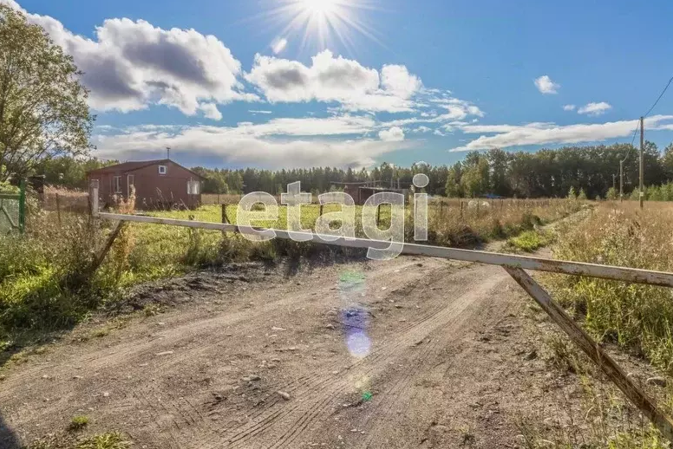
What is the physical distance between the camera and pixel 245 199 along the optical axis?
10.5m

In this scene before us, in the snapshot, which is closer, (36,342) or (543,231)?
(36,342)

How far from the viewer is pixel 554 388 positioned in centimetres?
374

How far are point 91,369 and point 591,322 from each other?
18.7ft

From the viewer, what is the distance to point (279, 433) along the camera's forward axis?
123 inches

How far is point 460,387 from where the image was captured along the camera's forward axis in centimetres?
389

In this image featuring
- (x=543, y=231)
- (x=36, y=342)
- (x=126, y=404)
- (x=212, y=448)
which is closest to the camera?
(x=212, y=448)

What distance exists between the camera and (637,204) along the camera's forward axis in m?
24.5

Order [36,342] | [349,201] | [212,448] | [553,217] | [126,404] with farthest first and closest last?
[553,217] → [349,201] → [36,342] → [126,404] → [212,448]

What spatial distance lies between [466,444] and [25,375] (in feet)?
14.0

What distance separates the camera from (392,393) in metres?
3.74

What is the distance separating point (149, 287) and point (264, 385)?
12.3ft

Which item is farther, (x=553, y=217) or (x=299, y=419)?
(x=553, y=217)

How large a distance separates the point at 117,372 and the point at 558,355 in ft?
14.8

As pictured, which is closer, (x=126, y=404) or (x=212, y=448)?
(x=212, y=448)

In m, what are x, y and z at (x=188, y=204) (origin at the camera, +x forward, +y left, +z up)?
(36.48, 13.44, 1.89)

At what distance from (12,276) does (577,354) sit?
27.2 feet

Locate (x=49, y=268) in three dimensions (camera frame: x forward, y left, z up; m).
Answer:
(6.92, 4.94, -0.75)

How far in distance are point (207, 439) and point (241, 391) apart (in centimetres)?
70

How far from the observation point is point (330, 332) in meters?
5.26

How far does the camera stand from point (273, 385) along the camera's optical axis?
3.87 meters

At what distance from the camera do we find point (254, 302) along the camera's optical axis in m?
6.56

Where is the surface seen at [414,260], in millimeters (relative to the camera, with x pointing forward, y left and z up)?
(10046, -1921, -880)
